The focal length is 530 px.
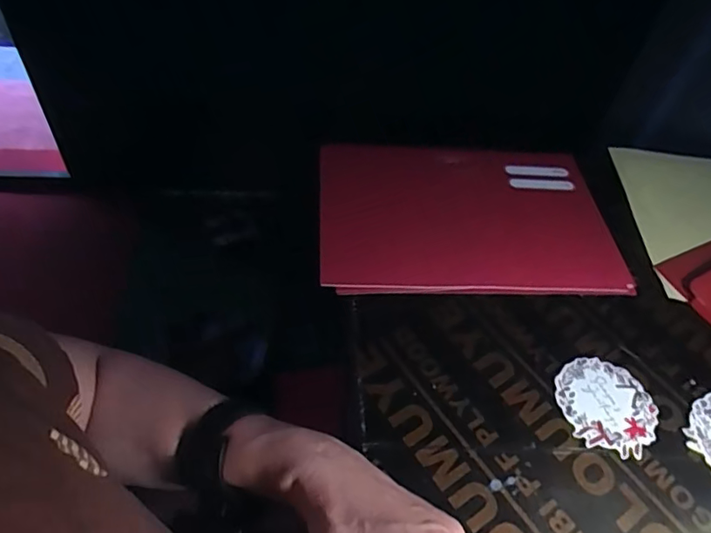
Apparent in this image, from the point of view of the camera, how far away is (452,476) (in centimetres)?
35.3

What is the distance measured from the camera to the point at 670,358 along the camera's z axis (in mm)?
429

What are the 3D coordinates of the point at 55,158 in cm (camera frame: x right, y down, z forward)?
(-83.6, -30.0, 147.6)

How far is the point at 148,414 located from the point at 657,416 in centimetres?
36.4

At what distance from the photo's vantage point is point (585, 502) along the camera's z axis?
35.0cm

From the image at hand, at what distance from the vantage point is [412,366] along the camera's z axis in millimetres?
402

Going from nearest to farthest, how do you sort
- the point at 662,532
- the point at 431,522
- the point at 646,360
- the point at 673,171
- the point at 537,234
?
the point at 431,522
the point at 662,532
the point at 646,360
the point at 537,234
the point at 673,171

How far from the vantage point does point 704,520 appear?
347 mm

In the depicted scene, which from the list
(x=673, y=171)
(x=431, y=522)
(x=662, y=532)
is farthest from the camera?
(x=673, y=171)

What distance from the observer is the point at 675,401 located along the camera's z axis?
40.2cm

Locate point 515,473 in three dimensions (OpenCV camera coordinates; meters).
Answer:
(0.108, 0.140, 0.358)

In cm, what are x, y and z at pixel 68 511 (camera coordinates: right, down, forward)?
(-13.2, 11.3, 24.4)

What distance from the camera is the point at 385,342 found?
1.340 ft

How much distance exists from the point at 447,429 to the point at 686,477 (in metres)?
0.166

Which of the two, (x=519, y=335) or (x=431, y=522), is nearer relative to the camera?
(x=431, y=522)

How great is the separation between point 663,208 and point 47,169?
4.924ft

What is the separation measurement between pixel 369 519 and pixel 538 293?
259 millimetres

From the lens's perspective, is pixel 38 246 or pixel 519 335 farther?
pixel 38 246

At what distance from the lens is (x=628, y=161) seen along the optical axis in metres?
0.592

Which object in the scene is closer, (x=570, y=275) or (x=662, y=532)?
(x=662, y=532)

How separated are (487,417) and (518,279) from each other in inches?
4.92

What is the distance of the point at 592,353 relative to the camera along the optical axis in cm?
42.4

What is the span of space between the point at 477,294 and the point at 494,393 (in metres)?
0.088
